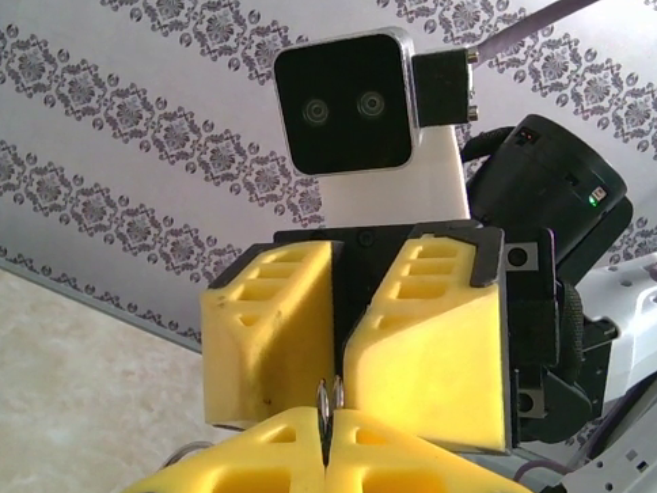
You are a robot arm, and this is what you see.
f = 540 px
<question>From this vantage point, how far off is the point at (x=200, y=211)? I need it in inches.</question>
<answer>Around 26.2in</answer>
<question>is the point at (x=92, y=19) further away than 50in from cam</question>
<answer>No</answer>
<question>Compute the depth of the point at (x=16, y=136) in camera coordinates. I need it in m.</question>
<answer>Around 0.631m</answer>
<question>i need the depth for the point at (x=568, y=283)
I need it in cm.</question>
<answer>Around 25.9cm</answer>
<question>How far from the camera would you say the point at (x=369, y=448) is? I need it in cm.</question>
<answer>Around 7.6cm</answer>
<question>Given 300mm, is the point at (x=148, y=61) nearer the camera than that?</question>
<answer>No</answer>
